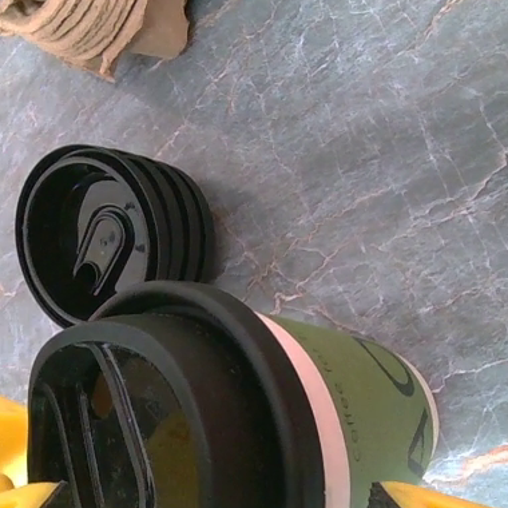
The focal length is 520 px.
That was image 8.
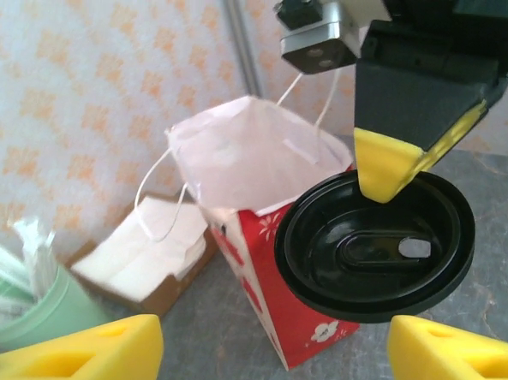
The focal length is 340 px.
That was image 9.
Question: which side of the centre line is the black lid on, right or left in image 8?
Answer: left

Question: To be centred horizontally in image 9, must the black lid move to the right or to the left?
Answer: left

